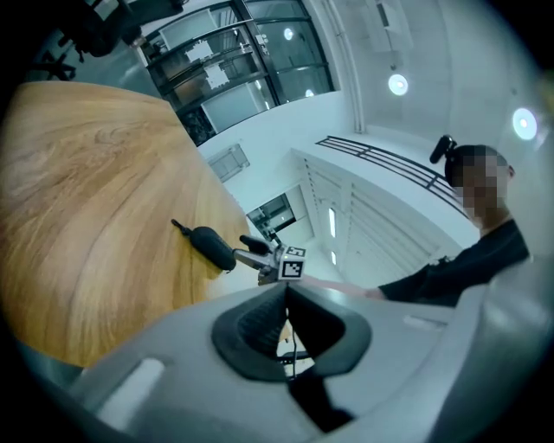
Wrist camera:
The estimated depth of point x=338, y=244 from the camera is 4.03 m.
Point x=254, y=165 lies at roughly 3.19 m from the camera.
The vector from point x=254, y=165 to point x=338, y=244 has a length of 3.49 m.
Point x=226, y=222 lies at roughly 0.59 m from the camera.
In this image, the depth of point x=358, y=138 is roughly 2.98 m.
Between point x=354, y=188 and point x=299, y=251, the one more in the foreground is point x=299, y=251.
